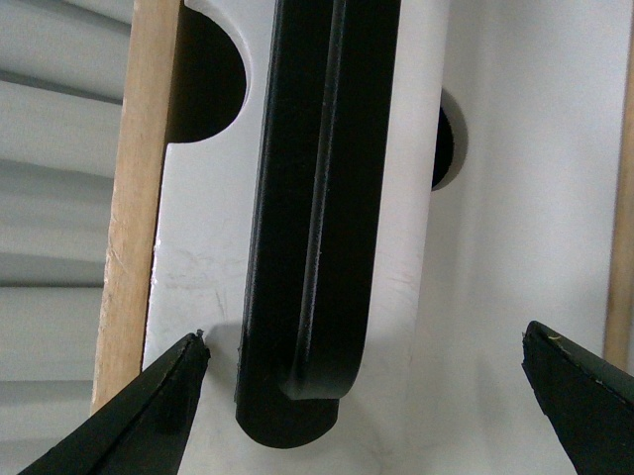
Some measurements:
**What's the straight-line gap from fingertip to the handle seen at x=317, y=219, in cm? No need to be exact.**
3 cm

